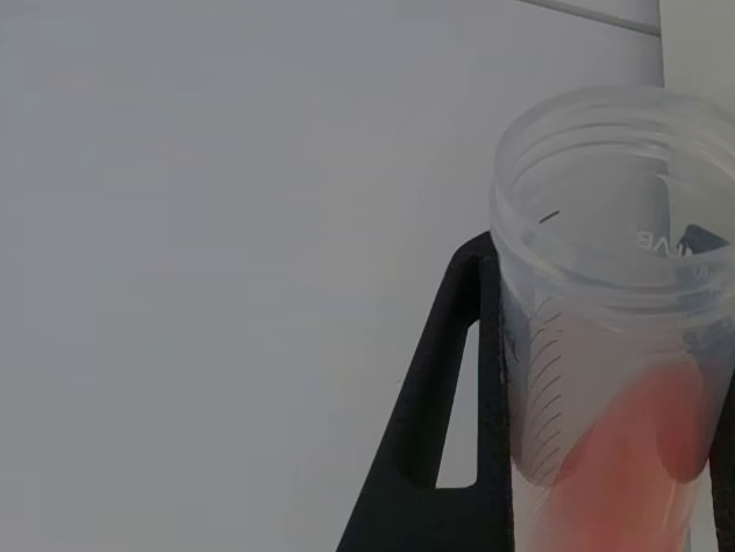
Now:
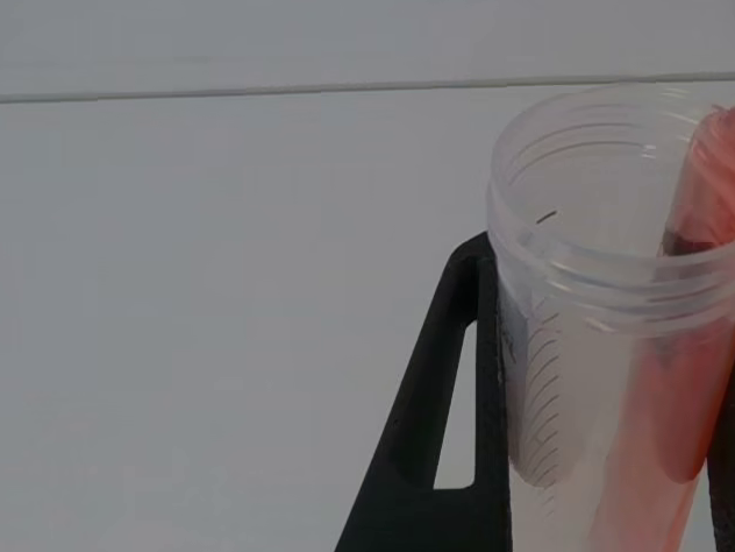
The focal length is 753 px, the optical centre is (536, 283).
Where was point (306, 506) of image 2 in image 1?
[96, 386]
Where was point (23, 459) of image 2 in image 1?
out of view
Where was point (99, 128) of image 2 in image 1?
out of view
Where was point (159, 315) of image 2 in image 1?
out of view
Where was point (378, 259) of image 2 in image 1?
[219, 122]
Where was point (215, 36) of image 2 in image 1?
out of view
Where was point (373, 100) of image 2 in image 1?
out of view
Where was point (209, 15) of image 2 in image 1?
out of view
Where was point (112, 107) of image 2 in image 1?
out of view
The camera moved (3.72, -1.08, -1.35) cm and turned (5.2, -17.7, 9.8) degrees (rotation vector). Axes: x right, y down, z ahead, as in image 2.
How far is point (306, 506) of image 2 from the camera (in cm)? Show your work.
Same point in image 1: (96, 386)
Lens distortion: small
Without the rotation = (96, 386) rotated by (-5.2, 17.7, -9.8) degrees = (388, 489)
Shift in x = 388 - 306 = 82 px
Pixels from centre = 388 - 536 = -148 px
Depth = (focal length * move right - pixels from centre * move ahead) / shift = (753 * 3.72 - (-148) * (-1.35)) / 82 = (2801.16 - 199.8) / 82 = 2601.36 / 82 = 31.7 cm
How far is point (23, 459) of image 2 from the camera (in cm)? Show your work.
Same point in image 1: out of view, so can't triangulate
Depth ~ 33.3 cm
